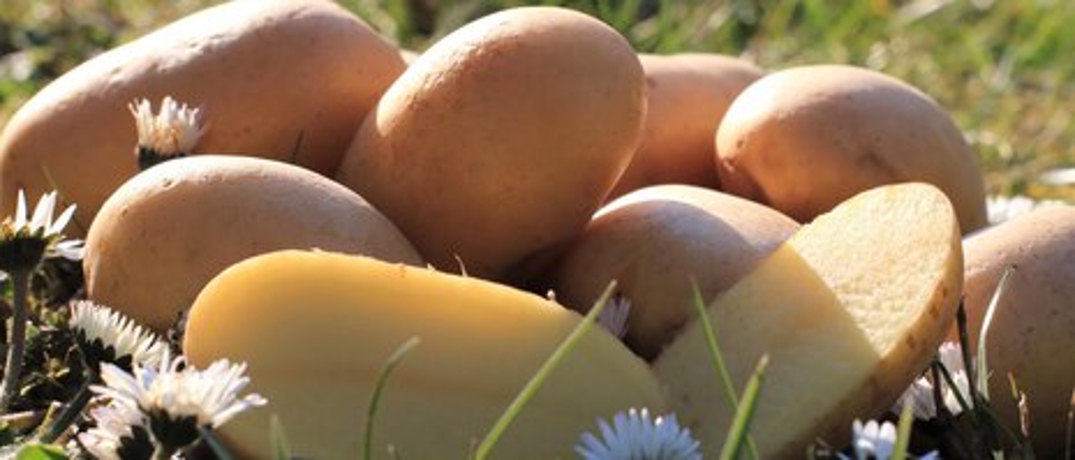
The estimated distance from the potato at [218, 230] to the white daisy flower at [181, 396] is 8.5 centimeters.
Of the two, the green grass blade at [985, 336] and the white daisy flower at [181, 396], the one nearest the camera is the white daisy flower.
The actual length of the white daisy flower at [181, 396] is close to 2.4 centimeters.
